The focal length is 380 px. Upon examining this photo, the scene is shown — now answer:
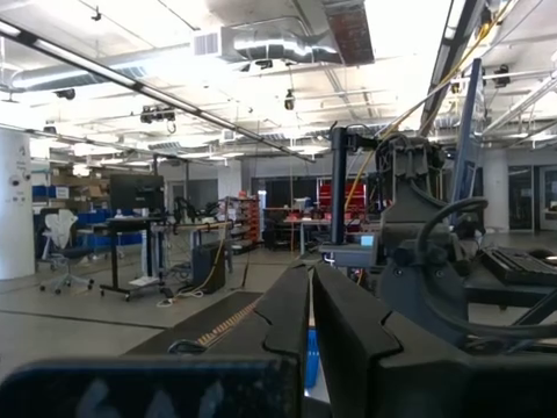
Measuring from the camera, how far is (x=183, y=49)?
3959mm

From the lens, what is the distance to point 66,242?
210.24 inches

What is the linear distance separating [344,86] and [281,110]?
1102 millimetres

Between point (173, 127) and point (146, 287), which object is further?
point (173, 127)

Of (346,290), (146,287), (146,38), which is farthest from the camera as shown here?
(146,287)

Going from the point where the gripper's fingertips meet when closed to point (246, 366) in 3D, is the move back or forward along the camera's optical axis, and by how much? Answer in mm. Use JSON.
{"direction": "back", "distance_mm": 75}

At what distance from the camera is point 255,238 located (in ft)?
19.52

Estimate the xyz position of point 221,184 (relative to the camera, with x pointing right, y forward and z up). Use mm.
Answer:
(-919, 6026, 398)

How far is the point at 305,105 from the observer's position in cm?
568.1

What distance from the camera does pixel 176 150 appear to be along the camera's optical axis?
582.2 centimetres

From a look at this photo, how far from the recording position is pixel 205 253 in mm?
4842

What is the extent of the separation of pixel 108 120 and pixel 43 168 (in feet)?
3.83

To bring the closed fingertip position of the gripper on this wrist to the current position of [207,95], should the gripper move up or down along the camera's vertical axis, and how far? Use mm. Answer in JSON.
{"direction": "up", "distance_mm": 1600}

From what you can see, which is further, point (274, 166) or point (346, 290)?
point (274, 166)

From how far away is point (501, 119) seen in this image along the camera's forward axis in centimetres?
504.2

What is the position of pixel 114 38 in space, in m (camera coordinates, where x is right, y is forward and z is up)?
(-1.702, 3.876, 1.762)

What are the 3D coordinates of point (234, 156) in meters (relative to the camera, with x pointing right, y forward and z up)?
(-0.685, 5.931, 0.830)

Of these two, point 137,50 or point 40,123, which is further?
point 40,123

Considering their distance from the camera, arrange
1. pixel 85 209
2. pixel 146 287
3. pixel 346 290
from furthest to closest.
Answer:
pixel 85 209
pixel 146 287
pixel 346 290

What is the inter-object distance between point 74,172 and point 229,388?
6439mm

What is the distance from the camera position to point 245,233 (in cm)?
591.1

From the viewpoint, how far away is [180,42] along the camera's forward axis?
403.8cm

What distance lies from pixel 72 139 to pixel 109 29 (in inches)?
95.77

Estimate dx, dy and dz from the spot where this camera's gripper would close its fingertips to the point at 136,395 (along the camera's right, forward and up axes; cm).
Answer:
(-2.3, -7.4, 0.2)

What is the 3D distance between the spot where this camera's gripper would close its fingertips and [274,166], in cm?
594.0

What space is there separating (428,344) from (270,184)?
234.85 inches

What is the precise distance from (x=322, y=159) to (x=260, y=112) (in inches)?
47.60
